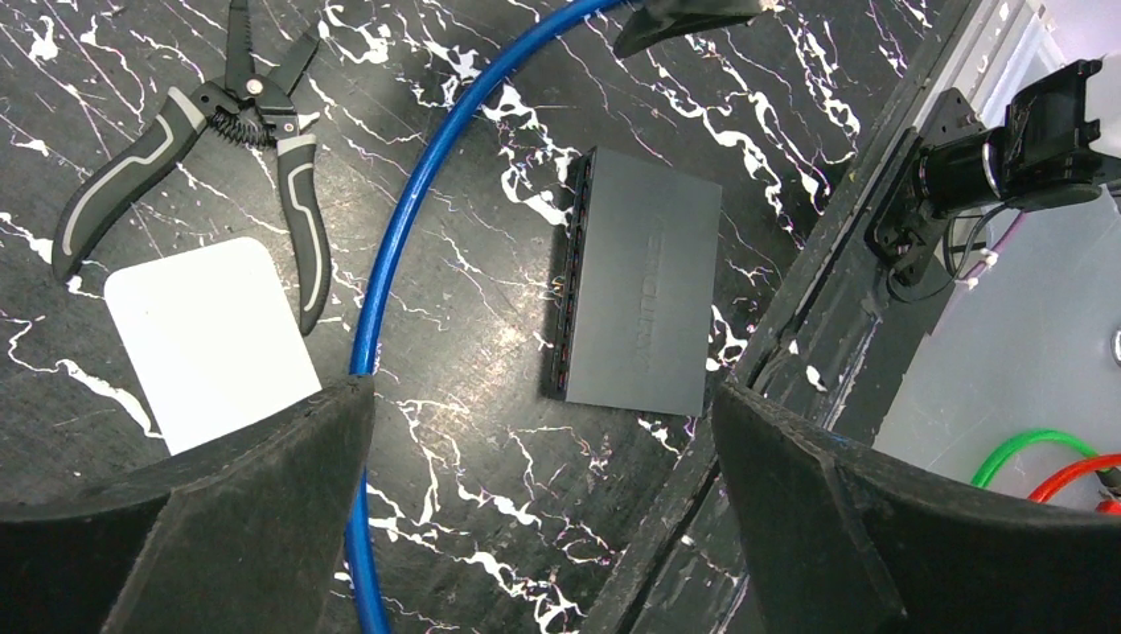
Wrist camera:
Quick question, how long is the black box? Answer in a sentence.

It's 155 millimetres long.

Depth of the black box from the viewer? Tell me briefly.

Roughly 359 millimetres.

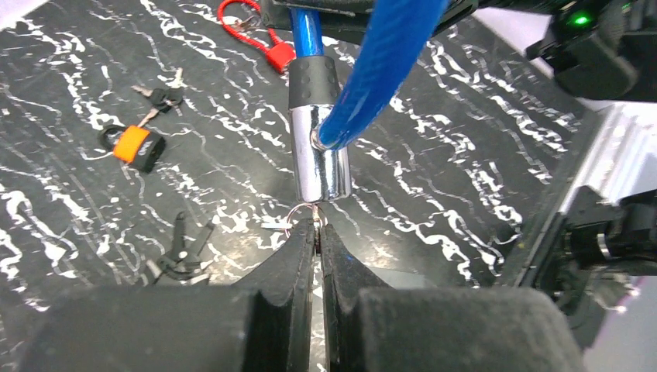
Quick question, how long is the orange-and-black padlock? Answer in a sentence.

It's 78 millimetres long.

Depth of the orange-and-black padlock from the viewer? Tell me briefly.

Roughly 388 millimetres.

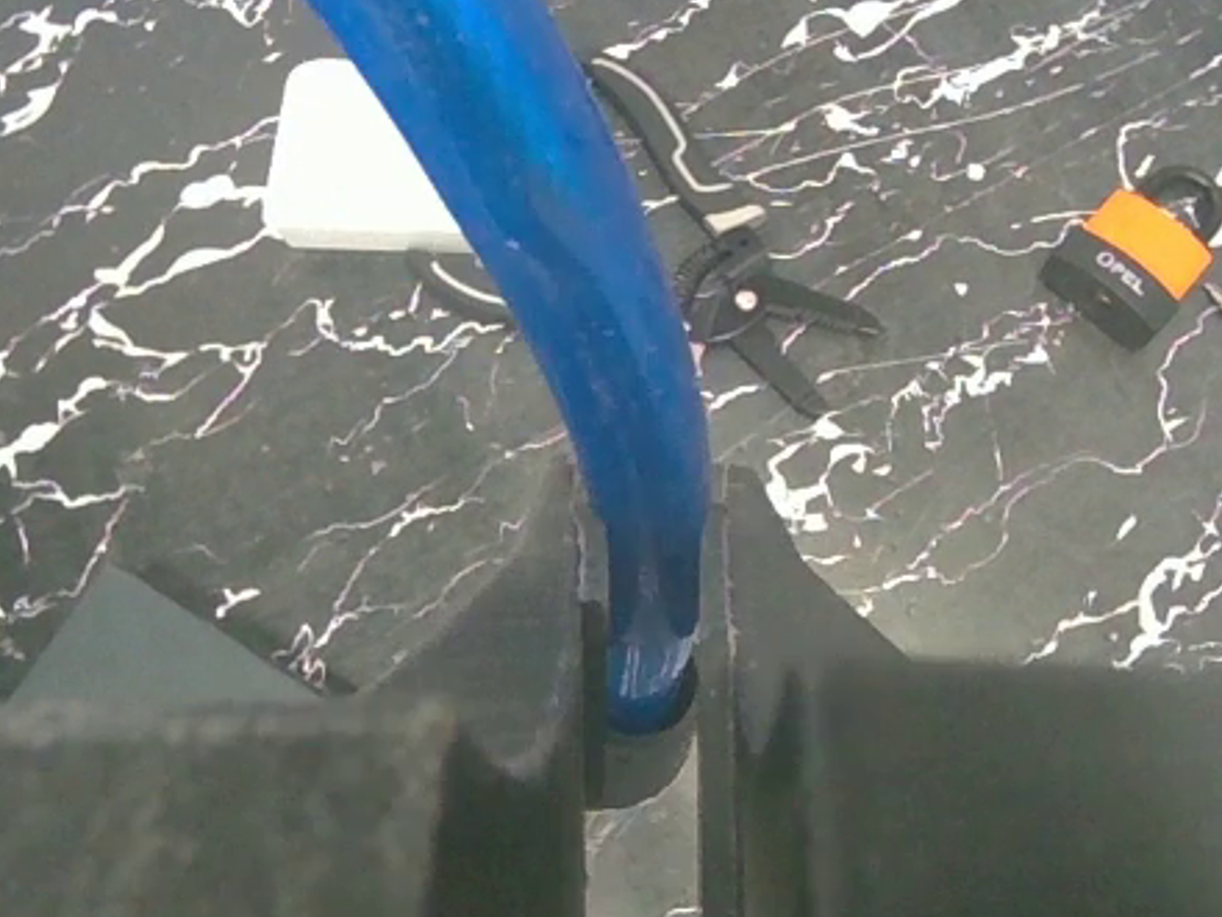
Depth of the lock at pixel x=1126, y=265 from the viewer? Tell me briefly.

Roughly 423 millimetres.

